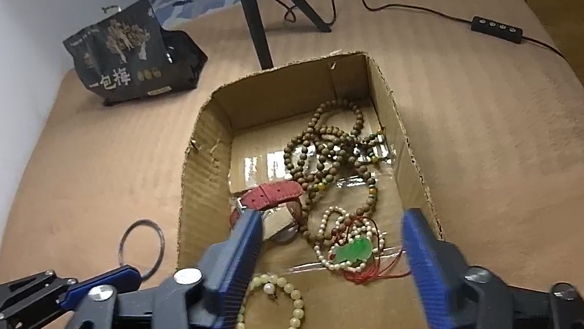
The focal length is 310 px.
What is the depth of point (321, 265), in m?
0.229
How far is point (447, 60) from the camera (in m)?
0.336
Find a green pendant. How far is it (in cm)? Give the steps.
Pixel: (357, 251)
Edge pixels: (335, 252), (372, 248)
Apparent span = sqrt((372 - 335)**2 + (252 - 248)**2) = 37 px
Physical span ~ 2.8 cm
Distance = focal length * physical span / apparent span = 310 * 2.8 / 37 = 23.5 cm
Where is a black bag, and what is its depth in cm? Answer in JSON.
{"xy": [125, 58], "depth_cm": 38.1}
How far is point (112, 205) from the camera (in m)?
0.317
